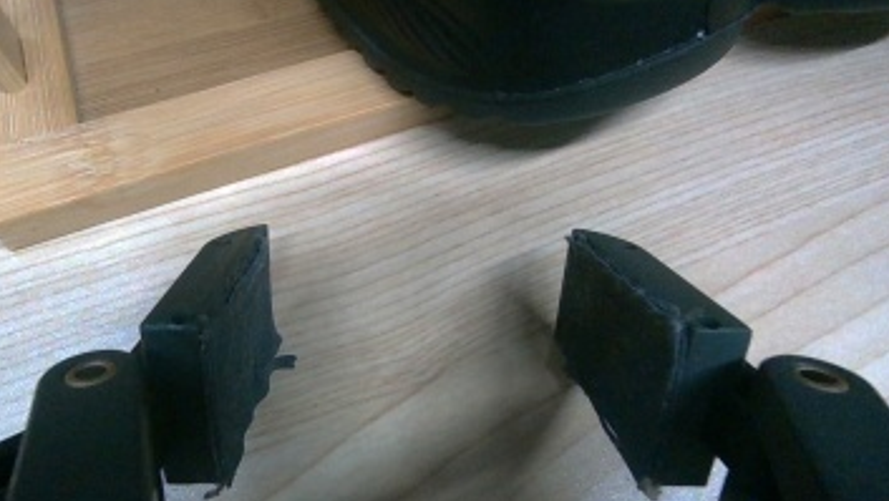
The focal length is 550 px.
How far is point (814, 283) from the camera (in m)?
0.11
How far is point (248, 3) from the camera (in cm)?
14.6
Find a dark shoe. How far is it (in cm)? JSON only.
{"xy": [525, 36], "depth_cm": 9.5}
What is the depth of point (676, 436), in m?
0.07
